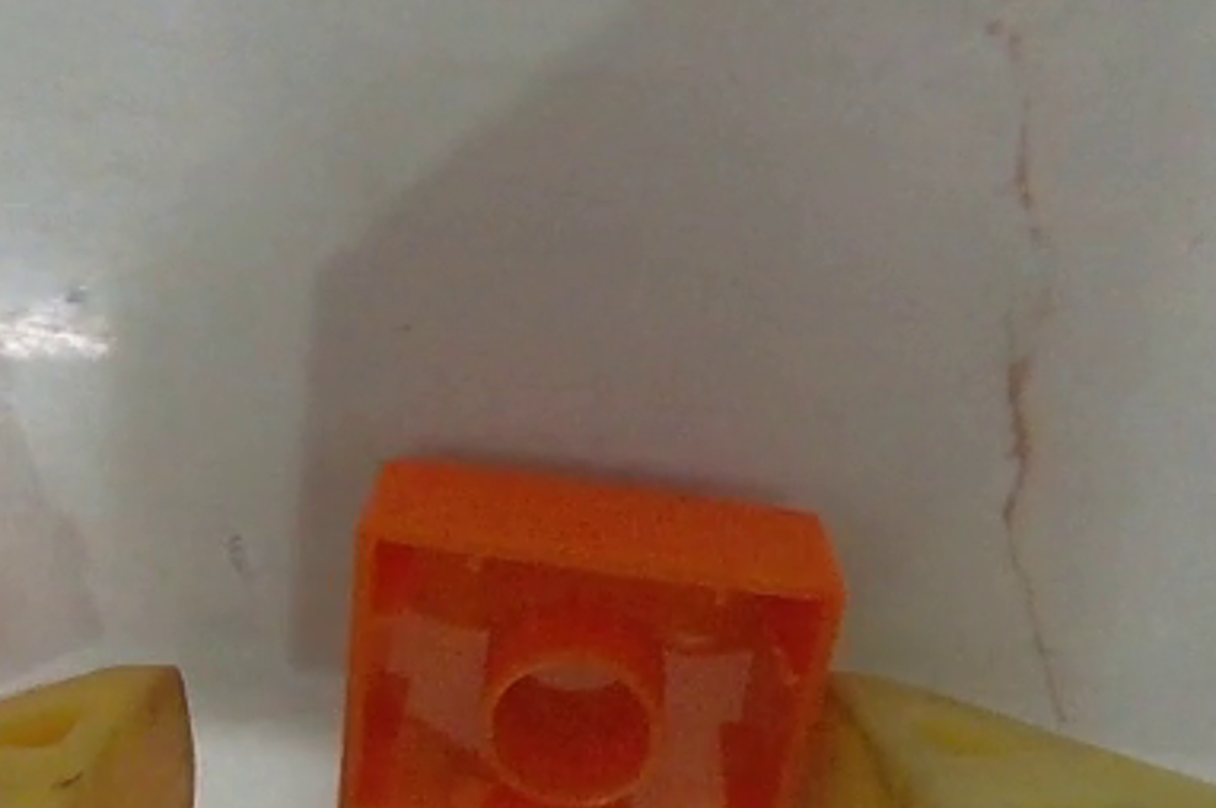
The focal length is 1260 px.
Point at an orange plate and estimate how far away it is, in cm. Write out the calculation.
Location: (590, 666)
Edge pixels: (346, 752), (794, 784)
Span in pixels = √((794 - 346)² + (784 - 752)²) = 449 px
Actual span ≈ 3.1 cm
Depth = focal length · actual span / span in pixels = 1260 · 3.1 / 449 = 8.7 cm
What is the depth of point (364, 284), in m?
0.090
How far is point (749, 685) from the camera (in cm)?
8.7
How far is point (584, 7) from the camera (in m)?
0.082
